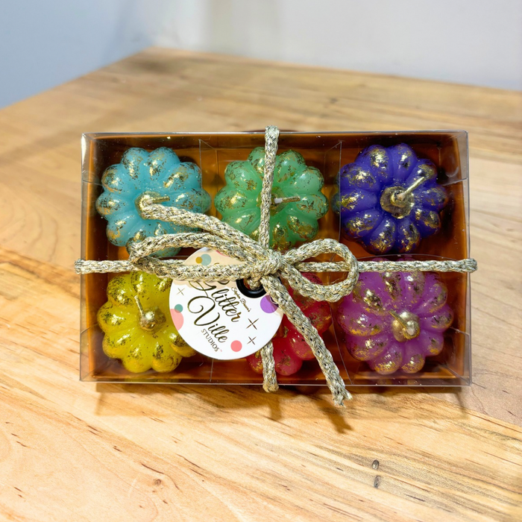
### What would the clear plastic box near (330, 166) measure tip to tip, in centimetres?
15.8 cm.

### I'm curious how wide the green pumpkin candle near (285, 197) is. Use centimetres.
4.3 cm.

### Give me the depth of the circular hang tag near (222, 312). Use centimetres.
28.5 cm.

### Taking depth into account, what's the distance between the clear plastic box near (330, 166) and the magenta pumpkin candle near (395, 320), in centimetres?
6.9 cm.

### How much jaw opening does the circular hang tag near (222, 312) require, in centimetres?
4.3 cm.

